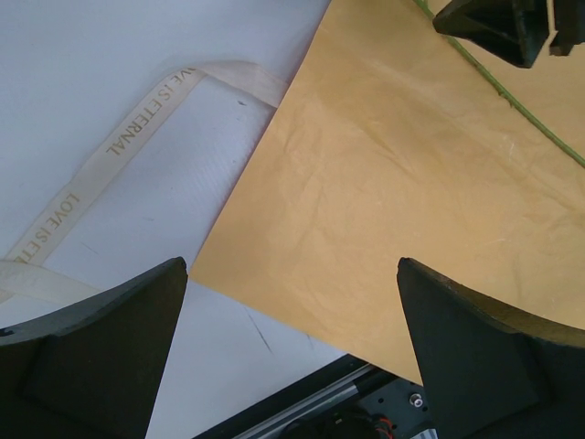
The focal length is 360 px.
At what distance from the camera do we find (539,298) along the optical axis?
0.396 meters

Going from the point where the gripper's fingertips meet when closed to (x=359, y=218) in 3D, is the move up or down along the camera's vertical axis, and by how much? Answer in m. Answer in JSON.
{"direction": "up", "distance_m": 0.024}

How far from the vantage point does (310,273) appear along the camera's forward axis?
33.9 cm

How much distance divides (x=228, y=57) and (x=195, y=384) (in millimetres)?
299

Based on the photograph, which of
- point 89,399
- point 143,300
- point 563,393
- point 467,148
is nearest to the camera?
point 563,393

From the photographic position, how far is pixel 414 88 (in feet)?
1.081

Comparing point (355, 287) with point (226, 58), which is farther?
point (355, 287)

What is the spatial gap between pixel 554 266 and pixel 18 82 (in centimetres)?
53.7

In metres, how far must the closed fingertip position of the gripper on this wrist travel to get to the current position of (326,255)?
0.192

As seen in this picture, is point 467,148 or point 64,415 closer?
point 64,415

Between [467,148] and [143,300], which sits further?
[467,148]

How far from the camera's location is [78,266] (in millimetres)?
305

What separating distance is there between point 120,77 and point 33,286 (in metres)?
0.190

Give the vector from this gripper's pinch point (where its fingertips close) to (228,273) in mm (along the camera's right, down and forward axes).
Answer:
(-60, 26, 177)

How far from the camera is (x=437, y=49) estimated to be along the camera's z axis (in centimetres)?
32.8

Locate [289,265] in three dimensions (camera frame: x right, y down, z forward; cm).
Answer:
(-0.6, 3.7, 33.4)

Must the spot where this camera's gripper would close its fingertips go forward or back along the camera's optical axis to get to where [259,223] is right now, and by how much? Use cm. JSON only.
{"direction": "forward", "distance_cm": 17.2}

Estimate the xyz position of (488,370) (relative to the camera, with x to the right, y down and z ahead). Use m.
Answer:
(0.043, 0.033, 0.080)

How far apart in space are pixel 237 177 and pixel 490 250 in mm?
272

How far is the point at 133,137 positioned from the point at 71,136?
0.157 feet

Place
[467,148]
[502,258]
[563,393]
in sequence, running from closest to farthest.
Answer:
[563,393] < [467,148] < [502,258]

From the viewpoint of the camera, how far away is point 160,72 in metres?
0.290

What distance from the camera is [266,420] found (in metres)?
0.364

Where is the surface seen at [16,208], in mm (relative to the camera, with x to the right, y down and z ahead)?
(-227, -13, 289)

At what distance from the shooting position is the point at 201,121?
0.302m

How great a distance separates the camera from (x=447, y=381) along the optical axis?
0.101m

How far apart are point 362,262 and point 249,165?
0.464 feet
